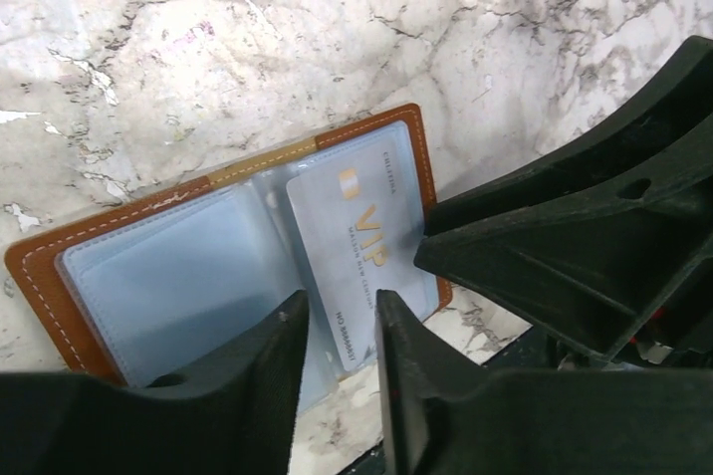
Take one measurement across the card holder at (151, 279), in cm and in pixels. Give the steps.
Physical span ≈ 13.9 cm
Edges: (65, 358), (421, 233)
Span in the image = √((421 − 65)² + (358 − 233)²) = 377 px
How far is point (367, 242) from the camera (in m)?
0.178
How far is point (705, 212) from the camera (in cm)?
12.6
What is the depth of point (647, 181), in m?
0.130
